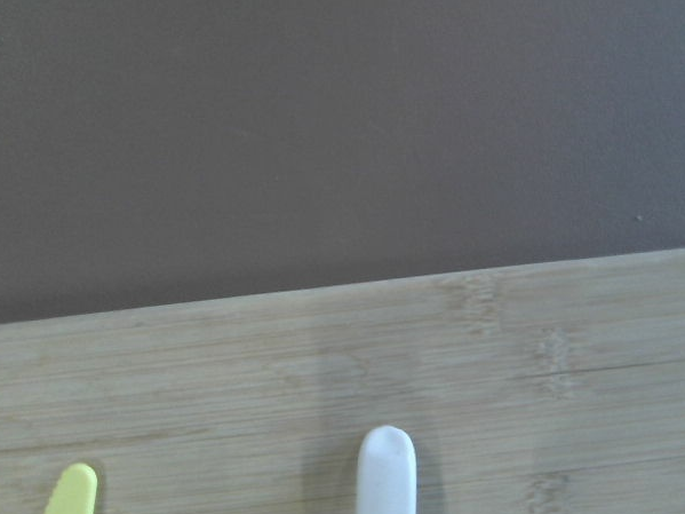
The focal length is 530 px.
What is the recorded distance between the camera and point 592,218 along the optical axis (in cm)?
18.1

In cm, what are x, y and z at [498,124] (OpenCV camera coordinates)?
(5.3, -4.5, 18.1)

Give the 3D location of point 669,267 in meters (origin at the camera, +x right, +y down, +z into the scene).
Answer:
(0.103, 0.003, 0.166)

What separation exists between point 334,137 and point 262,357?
77mm

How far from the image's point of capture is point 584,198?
0.594ft

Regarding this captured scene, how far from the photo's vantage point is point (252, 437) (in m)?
0.16

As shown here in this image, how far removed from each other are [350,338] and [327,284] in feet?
0.08

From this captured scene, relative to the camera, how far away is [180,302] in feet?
0.59

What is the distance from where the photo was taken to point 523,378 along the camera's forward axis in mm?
165

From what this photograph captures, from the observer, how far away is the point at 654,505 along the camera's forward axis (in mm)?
164

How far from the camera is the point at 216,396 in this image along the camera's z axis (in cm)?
16.5

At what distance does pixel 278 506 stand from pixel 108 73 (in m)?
0.15

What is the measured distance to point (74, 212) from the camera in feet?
0.59

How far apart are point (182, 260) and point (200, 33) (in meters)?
0.08

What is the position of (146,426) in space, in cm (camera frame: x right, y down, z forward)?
(-6.0, 5.2, 16.4)

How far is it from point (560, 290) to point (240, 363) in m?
0.10

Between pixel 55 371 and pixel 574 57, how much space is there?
198 mm

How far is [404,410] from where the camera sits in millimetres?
164
